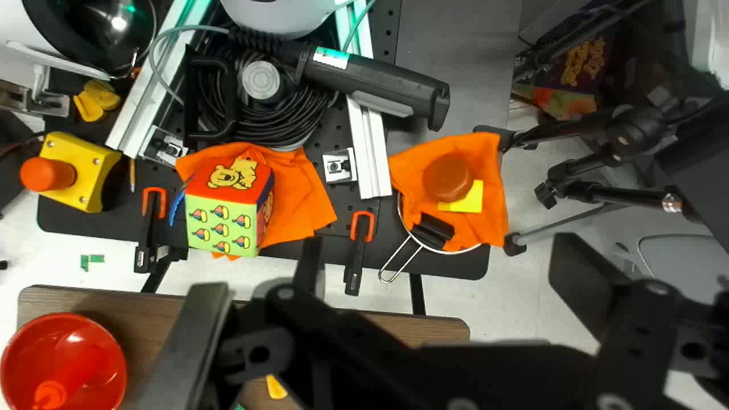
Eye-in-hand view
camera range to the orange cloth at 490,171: 53 centimeters
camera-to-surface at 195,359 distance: 9 centimeters
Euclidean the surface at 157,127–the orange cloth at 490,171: 41 centimeters
